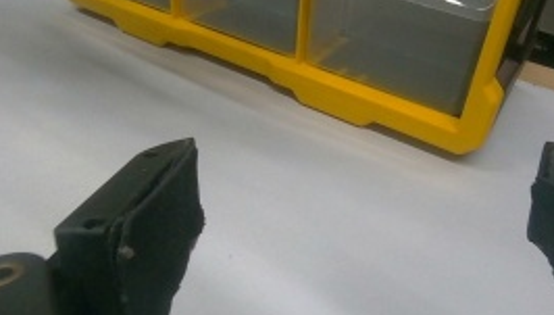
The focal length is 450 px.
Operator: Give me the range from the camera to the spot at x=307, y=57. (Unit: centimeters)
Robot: 31.5 cm
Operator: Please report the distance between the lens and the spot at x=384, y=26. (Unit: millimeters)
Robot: 270 mm
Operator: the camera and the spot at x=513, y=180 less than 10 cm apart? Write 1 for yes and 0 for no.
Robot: 0
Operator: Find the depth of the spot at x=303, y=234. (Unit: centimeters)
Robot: 22.8 cm
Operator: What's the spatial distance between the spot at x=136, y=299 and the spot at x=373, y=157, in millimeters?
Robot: 223 mm
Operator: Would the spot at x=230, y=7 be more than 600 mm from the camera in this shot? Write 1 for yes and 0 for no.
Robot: 0
